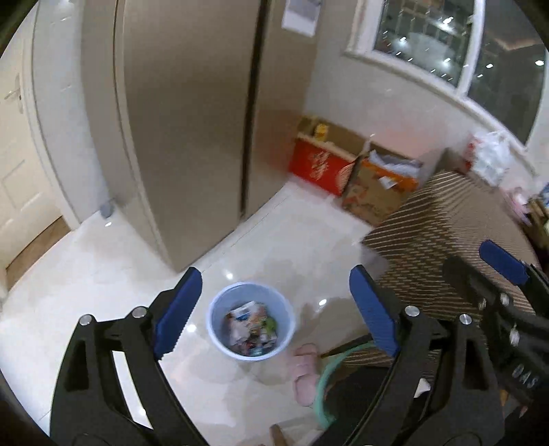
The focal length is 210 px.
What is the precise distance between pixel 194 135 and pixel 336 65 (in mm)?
1111

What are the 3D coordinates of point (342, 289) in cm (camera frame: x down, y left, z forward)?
(35.2, -31.4, 90.8)

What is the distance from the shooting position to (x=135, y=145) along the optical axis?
406 mm

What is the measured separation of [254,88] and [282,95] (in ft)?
0.616

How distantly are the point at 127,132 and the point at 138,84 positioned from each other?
0.121m

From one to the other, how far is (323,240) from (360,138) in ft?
2.379

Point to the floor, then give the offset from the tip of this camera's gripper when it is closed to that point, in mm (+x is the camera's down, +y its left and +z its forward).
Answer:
(292, 237), offset (87, -90, 962)

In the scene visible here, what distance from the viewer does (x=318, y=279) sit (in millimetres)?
932

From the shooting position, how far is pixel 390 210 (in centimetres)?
111.0

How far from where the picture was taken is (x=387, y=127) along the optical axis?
1134 millimetres

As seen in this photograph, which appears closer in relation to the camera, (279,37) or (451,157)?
(279,37)

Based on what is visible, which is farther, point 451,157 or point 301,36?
point 451,157

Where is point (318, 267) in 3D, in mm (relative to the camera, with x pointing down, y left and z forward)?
(259, -212, 982)

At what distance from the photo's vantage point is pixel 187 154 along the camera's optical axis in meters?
0.565

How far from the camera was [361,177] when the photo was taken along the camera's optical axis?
3.712 feet

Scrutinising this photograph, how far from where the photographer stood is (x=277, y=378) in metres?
0.594

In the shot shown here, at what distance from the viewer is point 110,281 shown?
723mm

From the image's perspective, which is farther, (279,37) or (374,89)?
(374,89)
